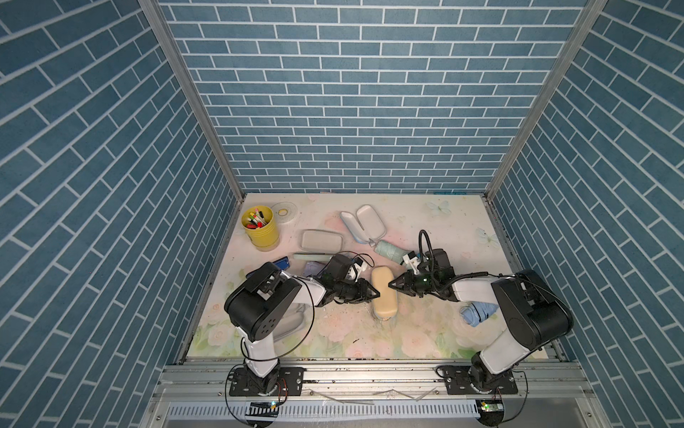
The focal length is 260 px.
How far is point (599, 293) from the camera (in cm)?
71.6
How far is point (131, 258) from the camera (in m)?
0.655
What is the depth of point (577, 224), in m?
0.787
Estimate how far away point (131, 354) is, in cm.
65.6
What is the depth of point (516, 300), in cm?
49.0
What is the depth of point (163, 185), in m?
0.771
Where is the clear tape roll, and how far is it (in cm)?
(284, 212), 116.5 cm
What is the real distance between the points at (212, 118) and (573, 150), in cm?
121.9
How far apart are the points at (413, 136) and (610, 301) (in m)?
0.779
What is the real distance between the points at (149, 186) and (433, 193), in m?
1.098
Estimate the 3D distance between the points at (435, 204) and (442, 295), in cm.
57.2
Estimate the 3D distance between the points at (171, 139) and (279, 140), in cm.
36.6
